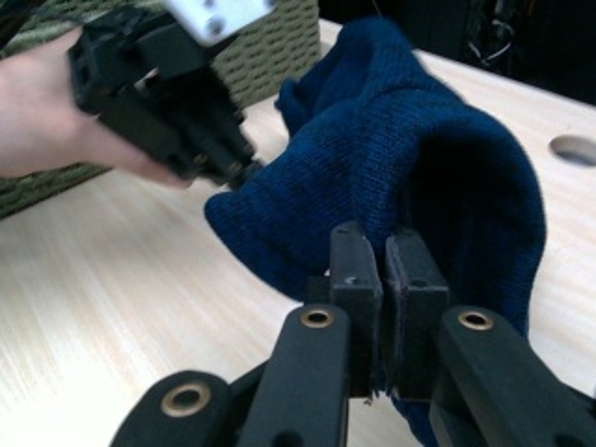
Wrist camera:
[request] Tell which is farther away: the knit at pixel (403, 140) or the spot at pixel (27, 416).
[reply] The spot at pixel (27, 416).
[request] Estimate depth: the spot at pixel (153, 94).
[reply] Its depth is about 22 centimetres.
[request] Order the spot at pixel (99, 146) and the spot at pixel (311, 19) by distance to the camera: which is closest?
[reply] The spot at pixel (99, 146), it seems.
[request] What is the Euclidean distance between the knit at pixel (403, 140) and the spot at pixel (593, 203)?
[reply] Straight line: 27 centimetres.
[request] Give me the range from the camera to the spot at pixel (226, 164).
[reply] I'd estimate 24 centimetres.
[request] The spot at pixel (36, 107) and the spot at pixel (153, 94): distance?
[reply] It's about 6 centimetres.
